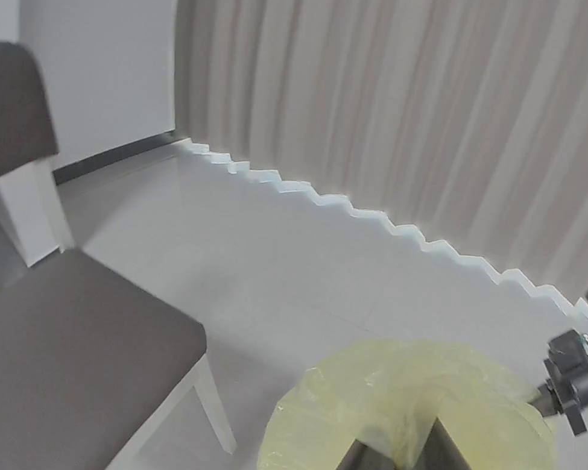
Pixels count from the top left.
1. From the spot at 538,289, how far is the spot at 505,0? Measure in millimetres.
1286 mm.
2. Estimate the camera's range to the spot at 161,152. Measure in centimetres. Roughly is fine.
208 cm.
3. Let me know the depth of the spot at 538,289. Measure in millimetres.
1152 mm.
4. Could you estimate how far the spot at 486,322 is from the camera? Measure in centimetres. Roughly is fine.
100 cm.
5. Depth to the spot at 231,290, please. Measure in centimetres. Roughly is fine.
111 cm.
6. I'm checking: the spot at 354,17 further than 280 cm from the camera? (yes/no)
No.
